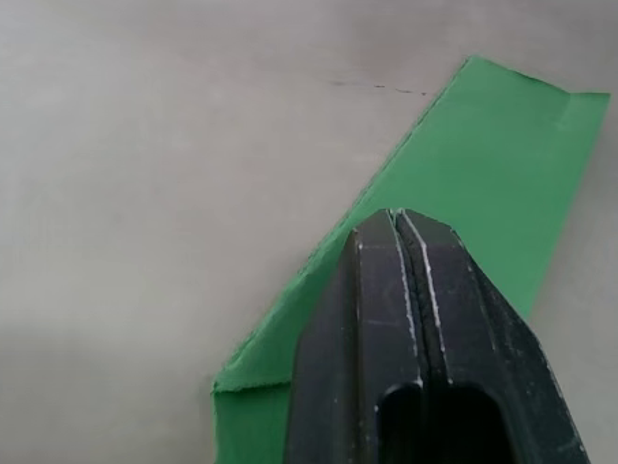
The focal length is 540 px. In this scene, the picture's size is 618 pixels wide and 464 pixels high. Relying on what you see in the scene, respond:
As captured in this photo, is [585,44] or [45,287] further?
[585,44]

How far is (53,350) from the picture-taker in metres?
0.091

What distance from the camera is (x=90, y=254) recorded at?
0.101m

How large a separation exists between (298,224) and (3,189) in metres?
0.057

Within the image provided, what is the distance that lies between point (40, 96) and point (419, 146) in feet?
0.281

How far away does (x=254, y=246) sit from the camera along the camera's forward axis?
106 mm

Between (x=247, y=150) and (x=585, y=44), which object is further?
(x=585, y=44)

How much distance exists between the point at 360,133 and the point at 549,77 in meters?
0.066

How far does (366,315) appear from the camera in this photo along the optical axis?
0.065 m

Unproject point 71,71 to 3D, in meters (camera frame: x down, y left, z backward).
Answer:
(-0.037, 0.054, -0.125)

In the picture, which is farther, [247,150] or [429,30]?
[429,30]

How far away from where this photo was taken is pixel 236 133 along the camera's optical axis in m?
0.121

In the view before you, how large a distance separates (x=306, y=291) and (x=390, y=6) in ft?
0.330

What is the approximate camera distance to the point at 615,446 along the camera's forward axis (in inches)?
3.71

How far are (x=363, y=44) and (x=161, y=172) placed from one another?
2.69 inches

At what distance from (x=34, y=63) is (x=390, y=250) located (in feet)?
0.320

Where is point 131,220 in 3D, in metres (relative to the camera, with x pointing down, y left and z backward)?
(-0.002, 0.034, -0.106)

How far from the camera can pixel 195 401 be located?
89 millimetres

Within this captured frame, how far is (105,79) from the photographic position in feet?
0.410

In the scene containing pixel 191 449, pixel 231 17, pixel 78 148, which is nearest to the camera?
pixel 191 449

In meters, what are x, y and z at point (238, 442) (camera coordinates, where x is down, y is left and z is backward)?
(0.032, 0.011, -0.084)

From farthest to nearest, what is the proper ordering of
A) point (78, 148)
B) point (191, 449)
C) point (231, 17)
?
point (231, 17)
point (78, 148)
point (191, 449)

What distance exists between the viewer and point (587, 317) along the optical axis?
107mm
